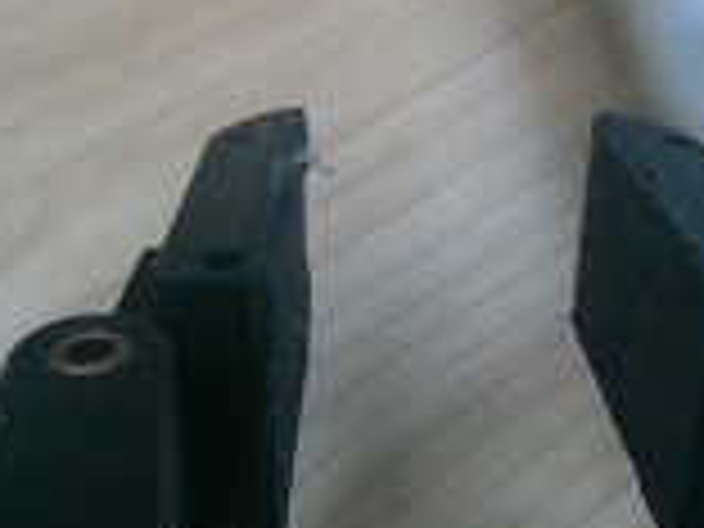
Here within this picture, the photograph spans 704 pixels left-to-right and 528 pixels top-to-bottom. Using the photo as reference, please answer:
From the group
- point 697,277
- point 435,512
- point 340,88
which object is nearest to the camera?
point 697,277

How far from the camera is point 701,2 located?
147 mm

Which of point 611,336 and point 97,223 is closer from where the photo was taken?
point 611,336

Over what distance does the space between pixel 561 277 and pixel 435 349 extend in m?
0.02

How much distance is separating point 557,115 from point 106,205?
7.5 centimetres

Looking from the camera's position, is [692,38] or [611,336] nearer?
[611,336]

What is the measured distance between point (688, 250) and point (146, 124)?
0.10m

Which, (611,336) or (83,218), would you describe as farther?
(83,218)

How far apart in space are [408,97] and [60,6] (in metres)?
0.07

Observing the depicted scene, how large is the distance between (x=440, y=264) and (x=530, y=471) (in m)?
0.03

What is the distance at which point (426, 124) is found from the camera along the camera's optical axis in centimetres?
16.0

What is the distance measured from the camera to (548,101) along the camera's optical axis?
0.16 metres

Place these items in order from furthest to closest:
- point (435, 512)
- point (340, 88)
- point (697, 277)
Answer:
point (340, 88)
point (435, 512)
point (697, 277)

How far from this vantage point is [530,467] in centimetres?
13.5

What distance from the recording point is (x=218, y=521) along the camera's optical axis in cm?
8.2

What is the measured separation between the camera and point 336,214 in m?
0.15

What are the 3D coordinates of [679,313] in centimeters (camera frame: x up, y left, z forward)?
(-0.4, -2.6, 8.0)

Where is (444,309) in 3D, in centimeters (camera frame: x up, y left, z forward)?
(-0.6, -1.4, 14.6)

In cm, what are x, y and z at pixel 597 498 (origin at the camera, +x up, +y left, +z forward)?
(-3.1, -3.3, 13.4)

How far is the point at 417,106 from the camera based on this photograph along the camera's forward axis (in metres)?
0.16

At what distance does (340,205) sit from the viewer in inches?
6.04

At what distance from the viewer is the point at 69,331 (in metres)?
0.07

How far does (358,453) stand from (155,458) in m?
0.08
